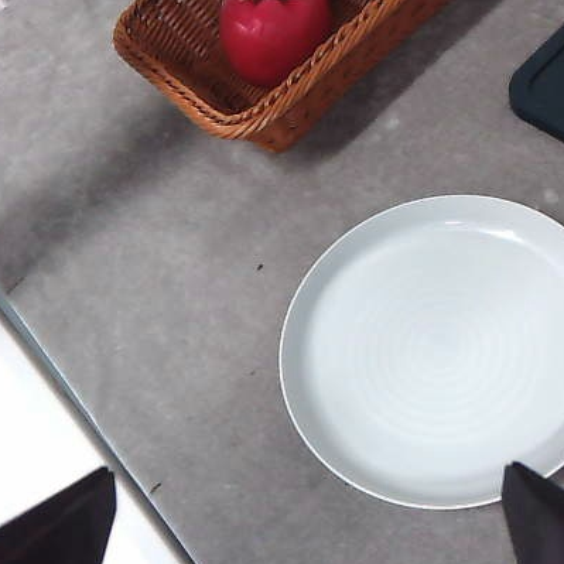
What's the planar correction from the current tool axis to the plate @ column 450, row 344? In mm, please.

Right 80 mm and down 66 mm

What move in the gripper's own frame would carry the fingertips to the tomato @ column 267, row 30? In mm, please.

Left 29 mm, up 107 mm and forward 387 mm

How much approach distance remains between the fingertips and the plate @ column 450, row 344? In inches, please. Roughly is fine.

9 in

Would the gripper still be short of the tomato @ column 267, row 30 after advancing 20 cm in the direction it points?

Yep

